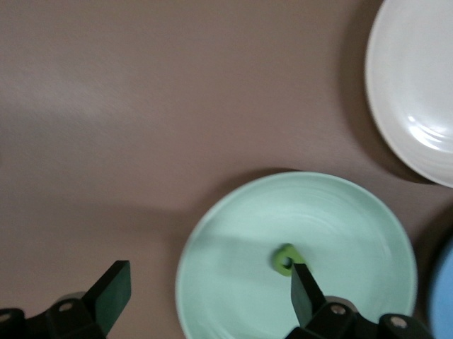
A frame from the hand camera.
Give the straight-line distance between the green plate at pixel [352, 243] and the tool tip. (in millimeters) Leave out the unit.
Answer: 143
